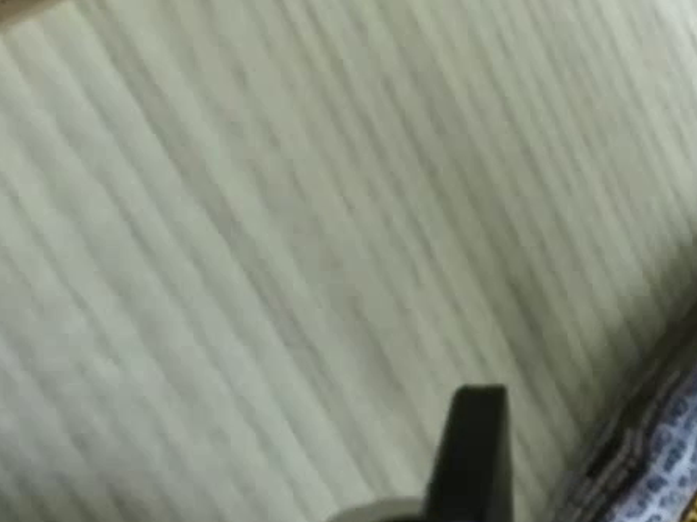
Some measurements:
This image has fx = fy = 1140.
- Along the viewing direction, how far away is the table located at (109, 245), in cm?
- The depth is 18.5 centimetres.
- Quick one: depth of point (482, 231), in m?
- Somewhere near 0.178 metres.
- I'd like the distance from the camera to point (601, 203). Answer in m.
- Around 0.176 metres.
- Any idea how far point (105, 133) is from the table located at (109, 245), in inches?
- 0.7 inches or so.
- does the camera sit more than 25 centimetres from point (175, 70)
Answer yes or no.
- No.
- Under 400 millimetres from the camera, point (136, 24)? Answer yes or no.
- Yes.
